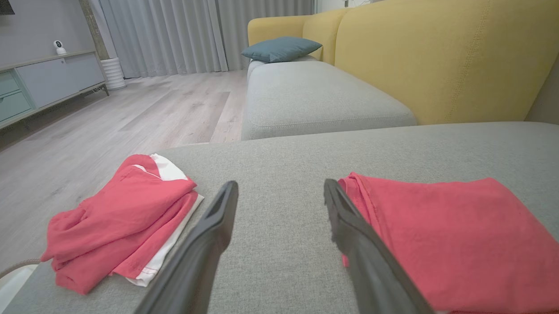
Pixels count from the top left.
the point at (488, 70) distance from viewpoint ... 56 cm
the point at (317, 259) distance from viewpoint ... 22 cm
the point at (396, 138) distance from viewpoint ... 44 cm
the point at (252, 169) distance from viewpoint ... 37 cm
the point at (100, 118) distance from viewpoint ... 184 cm
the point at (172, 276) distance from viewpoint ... 6 cm
